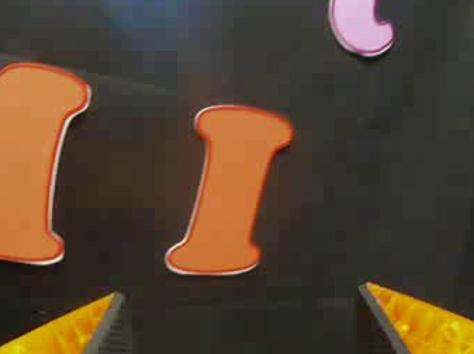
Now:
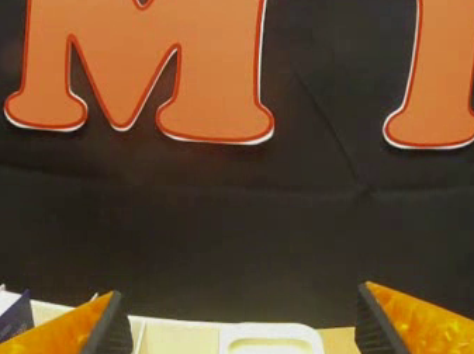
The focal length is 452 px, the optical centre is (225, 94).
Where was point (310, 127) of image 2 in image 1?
[97, 252]
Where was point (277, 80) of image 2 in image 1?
[68, 212]
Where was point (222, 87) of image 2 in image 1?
[17, 214]
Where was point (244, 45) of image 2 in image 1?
[34, 177]
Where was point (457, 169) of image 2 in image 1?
[237, 290]
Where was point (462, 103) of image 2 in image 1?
[243, 237]
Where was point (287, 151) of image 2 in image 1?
[76, 269]
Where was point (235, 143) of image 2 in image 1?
[27, 262]
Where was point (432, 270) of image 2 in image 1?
out of view
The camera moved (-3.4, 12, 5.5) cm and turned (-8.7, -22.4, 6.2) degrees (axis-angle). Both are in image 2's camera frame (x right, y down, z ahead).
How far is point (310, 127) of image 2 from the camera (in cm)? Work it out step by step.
In image 1: (97, 252)
Lens distortion: too large to triangulate
Estimated depth ≈ 59.0 cm
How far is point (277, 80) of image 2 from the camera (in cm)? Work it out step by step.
In image 1: (68, 212)
Lens distortion: too large to triangulate
Estimated depth ≈ 57.8 cm
